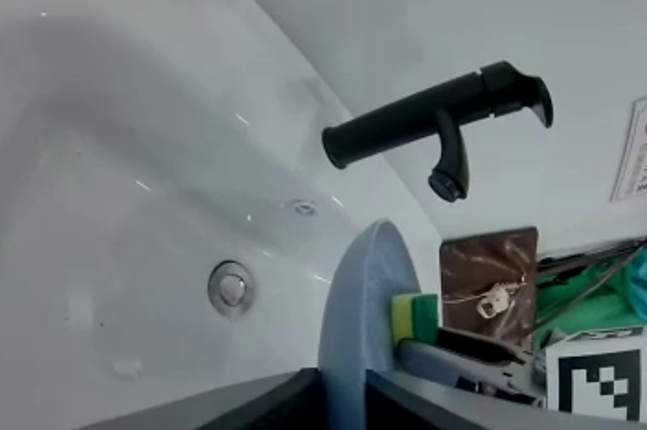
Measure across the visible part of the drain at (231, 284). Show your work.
Real span ≈ 6.1 cm
Edge pixels: (231, 261), (231, 316)
Span in pixels = 316 − 261 = 55 px
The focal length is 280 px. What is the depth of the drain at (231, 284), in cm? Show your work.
Depth = focal length × real span ÷ span in pixels = 280 × 6.1 ÷ 55 = 31.1 cm
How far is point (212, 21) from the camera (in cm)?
16.9
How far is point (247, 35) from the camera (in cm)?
19.6
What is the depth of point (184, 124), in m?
0.186
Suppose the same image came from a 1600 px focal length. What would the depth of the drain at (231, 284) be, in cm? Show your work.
Depth = focal length × real span ÷ span in pixels = 1600 × 6.1 ÷ 55 = 177.5 cm
